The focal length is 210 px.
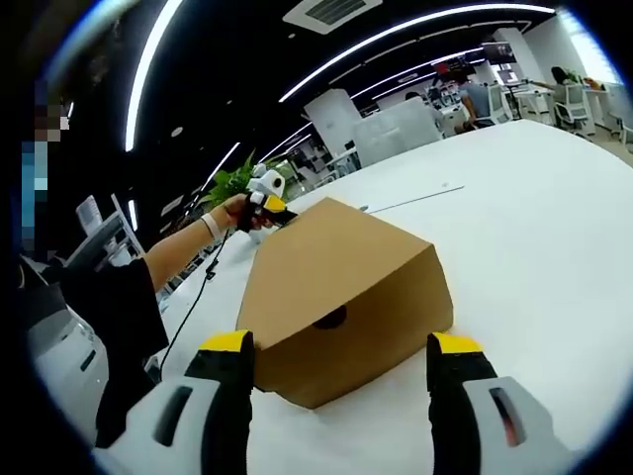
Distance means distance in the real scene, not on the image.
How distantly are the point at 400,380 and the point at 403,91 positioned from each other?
19.233ft

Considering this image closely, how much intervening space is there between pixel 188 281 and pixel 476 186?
5.056 feet

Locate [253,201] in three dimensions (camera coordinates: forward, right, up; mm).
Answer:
(438, -174, 89)

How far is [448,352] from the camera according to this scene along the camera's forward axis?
7.6cm

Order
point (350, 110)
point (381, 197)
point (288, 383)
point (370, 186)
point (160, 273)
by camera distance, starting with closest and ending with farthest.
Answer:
point (288, 383) → point (160, 273) → point (381, 197) → point (370, 186) → point (350, 110)

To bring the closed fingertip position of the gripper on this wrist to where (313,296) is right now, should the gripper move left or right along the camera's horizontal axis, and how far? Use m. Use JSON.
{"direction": "left", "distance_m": 0.024}

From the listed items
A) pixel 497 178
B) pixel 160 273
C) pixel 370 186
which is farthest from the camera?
pixel 370 186

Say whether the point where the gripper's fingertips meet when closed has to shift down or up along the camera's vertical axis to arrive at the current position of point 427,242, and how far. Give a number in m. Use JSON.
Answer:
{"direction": "up", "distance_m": 0.054}

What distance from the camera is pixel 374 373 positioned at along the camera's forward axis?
0.147 m

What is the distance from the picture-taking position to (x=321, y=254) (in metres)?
0.192

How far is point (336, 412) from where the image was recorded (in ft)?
0.456

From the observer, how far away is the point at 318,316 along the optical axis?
0.389 feet

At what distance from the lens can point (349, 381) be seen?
143 millimetres

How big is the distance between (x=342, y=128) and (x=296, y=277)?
4950 mm

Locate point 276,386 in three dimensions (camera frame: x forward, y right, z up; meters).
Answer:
(0.125, -0.041, -0.109)

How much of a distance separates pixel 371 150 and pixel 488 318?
1122 mm

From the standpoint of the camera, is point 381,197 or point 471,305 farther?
point 381,197

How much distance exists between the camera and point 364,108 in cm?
444.5

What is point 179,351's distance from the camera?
14.69 inches

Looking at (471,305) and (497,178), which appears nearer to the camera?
(471,305)

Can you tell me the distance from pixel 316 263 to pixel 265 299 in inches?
2.20

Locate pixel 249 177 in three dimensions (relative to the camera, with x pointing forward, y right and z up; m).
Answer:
(0.722, -0.311, 0.242)

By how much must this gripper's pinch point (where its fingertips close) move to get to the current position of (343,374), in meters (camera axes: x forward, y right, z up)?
(0.010, -0.002, -0.048)

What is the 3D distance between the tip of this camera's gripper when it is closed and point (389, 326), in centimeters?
2.9

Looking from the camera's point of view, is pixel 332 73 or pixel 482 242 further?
pixel 332 73

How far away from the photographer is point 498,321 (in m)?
0.127

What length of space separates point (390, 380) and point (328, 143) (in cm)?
498.7
